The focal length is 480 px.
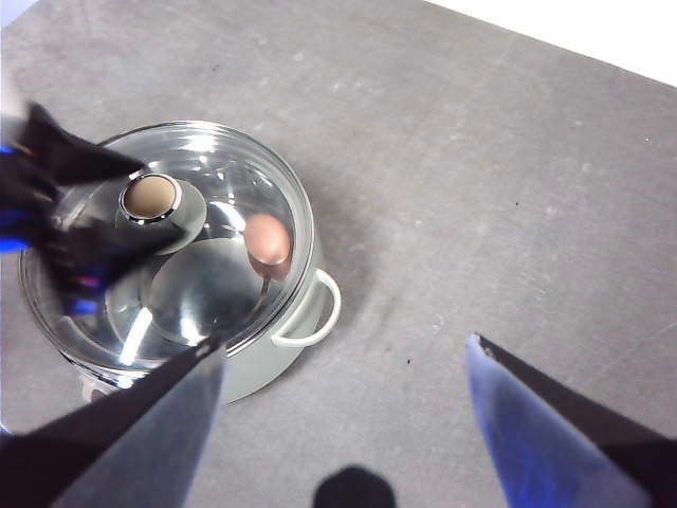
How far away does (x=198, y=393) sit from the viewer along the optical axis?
0.351 feet

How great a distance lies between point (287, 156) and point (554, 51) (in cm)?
41.7

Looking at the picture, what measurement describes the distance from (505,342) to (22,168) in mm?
445

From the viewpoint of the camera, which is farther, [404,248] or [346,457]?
[404,248]

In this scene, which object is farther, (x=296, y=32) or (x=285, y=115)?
(x=296, y=32)

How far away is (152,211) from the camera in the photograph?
0.351 meters

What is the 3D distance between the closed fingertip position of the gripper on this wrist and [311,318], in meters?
0.284

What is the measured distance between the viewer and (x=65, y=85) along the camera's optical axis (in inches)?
26.37

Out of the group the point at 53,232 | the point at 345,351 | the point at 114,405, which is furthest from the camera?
the point at 345,351

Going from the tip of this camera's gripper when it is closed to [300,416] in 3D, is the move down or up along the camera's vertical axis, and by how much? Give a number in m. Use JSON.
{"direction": "down", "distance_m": 0.134}

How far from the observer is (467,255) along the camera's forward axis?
0.543 metres

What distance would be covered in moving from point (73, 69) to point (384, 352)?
0.596 m

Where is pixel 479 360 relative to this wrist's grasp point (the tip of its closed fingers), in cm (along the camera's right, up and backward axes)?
(3.3, -0.1, 1.6)

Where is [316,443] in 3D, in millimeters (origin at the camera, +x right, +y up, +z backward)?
(-29, -182, -455)

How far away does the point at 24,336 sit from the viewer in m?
0.503

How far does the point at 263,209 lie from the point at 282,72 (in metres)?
0.292

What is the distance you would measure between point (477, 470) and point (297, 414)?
176 mm

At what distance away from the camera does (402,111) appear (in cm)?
64.2

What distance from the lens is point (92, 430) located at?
7.8 centimetres

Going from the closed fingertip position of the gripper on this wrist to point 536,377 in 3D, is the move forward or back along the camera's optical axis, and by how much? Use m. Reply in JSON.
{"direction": "back", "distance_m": 0.031}

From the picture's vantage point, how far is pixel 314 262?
1.323 feet

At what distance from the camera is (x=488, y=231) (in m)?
0.557

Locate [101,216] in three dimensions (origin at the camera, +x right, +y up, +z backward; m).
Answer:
(-0.224, 0.033, -0.436)

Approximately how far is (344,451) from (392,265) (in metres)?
0.202

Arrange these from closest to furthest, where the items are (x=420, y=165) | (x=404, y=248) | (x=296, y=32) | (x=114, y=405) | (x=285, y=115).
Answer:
(x=114, y=405), (x=404, y=248), (x=420, y=165), (x=285, y=115), (x=296, y=32)

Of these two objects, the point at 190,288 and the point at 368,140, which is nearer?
the point at 190,288

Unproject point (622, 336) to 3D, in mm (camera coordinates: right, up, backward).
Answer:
(285, -87, -497)
